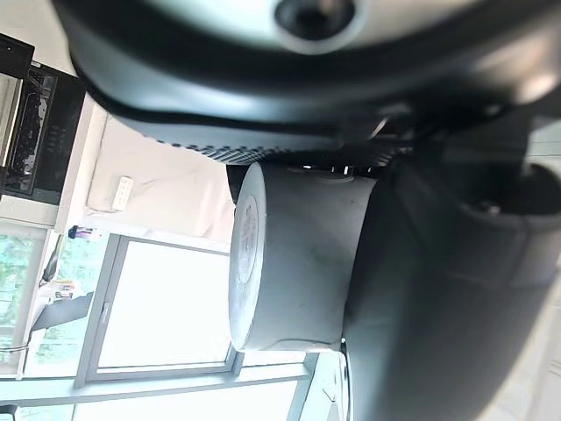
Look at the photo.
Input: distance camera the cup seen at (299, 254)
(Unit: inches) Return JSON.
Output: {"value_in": 2.7}
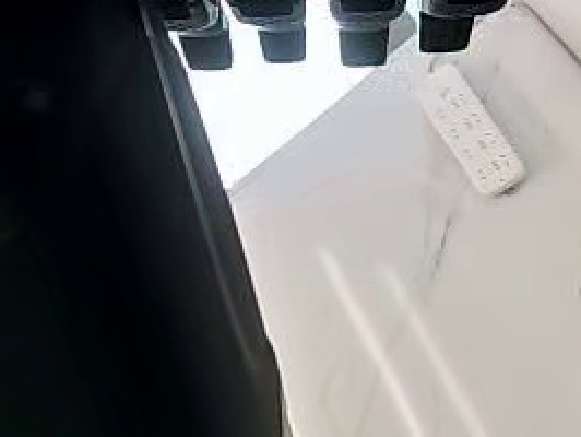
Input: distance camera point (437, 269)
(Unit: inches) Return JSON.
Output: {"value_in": 35.9}
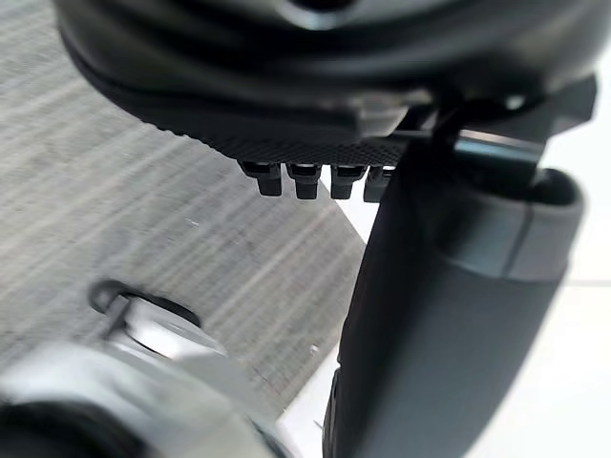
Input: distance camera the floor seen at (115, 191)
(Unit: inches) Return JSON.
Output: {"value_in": 21.0}
